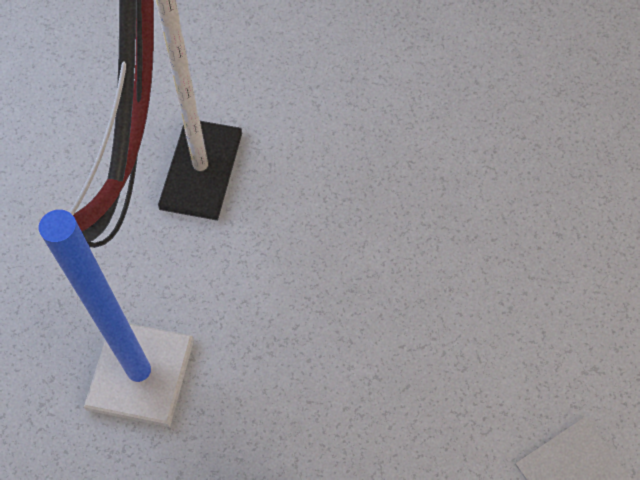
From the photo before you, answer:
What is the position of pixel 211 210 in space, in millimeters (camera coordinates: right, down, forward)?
(-106, -29, 850)

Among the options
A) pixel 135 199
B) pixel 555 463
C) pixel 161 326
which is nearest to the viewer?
pixel 555 463

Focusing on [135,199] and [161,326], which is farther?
[135,199]

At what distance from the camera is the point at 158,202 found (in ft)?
2.805

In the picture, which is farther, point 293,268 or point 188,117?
point 293,268

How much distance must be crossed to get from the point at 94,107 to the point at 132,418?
344 millimetres

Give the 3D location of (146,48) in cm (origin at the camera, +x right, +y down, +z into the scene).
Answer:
(-12.5, -13.8, 62.2)

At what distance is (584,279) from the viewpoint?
839 millimetres

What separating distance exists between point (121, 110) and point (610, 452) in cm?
50.7

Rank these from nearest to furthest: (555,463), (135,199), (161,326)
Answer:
1. (555,463)
2. (161,326)
3. (135,199)

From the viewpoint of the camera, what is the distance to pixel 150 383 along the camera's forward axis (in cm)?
77.2

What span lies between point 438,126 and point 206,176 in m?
0.250

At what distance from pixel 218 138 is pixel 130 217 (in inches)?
4.73

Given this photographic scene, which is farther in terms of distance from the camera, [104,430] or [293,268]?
[293,268]

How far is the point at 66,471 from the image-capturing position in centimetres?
75.2

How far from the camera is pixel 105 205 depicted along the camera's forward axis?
23.10 inches

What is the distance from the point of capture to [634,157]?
0.902 m

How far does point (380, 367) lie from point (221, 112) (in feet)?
1.059

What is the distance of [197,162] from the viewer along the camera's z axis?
85.5 cm

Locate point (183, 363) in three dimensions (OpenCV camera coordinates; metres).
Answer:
(-0.123, 0.111, 0.782)

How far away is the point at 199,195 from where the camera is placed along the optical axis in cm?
85.7

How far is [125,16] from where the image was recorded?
0.574 metres

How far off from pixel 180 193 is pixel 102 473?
275 mm
